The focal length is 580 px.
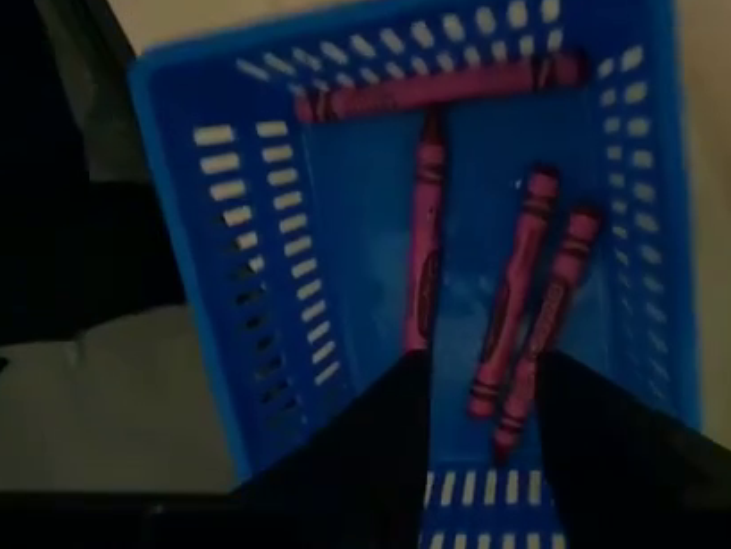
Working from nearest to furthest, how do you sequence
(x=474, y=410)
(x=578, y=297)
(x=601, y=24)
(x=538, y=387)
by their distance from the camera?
(x=538, y=387) → (x=601, y=24) → (x=578, y=297) → (x=474, y=410)

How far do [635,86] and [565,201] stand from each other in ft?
0.167

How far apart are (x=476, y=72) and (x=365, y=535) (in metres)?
0.130

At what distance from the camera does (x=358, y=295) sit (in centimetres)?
19.4

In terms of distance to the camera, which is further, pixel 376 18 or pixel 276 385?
pixel 276 385

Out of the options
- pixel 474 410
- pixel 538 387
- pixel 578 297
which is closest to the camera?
pixel 538 387

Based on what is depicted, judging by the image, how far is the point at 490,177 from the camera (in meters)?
0.168

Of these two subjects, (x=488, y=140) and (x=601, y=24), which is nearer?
(x=601, y=24)

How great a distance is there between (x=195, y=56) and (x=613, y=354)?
13.7 cm

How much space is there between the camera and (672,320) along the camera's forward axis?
108 mm

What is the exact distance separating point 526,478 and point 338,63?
13.7cm

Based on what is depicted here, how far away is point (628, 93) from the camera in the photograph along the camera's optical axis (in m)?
0.120

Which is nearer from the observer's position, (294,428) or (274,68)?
(274,68)

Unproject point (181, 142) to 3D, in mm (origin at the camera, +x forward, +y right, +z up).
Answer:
(142, -43, 31)

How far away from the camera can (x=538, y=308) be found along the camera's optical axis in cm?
17.0

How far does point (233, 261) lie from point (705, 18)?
0.135 meters

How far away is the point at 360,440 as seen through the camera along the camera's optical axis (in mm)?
69

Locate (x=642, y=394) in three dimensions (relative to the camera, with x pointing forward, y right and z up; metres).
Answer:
(0.141, 0.071, -0.031)

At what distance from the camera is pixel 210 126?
15.0cm

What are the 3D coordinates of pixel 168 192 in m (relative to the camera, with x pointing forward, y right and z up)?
(0.138, -0.044, 0.019)

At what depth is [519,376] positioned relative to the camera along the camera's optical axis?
6.98 inches

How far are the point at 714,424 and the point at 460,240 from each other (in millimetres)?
95

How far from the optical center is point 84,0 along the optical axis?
0.672 ft
